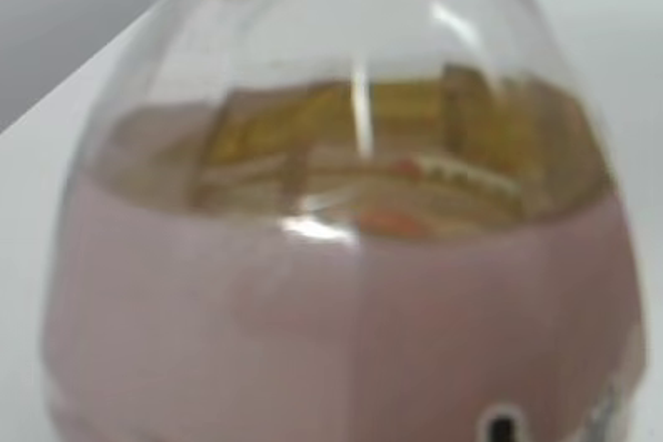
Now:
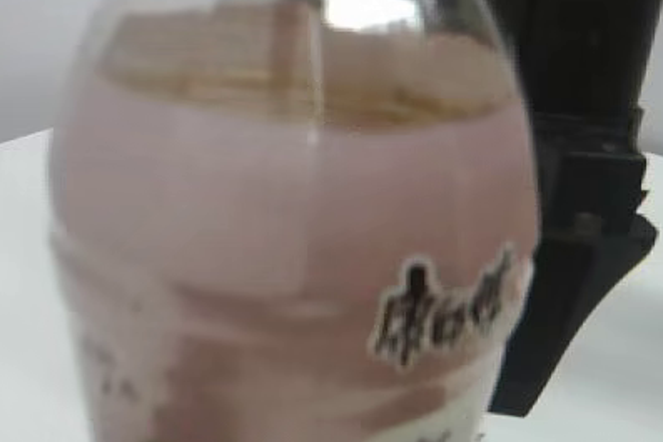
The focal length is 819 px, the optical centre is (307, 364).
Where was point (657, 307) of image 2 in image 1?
out of view
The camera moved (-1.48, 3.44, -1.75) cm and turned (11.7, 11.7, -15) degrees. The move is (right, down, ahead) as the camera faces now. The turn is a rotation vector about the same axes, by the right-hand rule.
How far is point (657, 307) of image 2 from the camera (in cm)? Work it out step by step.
Match in image 1: out of view, so can't triangulate
Depth ~ 40.4 cm
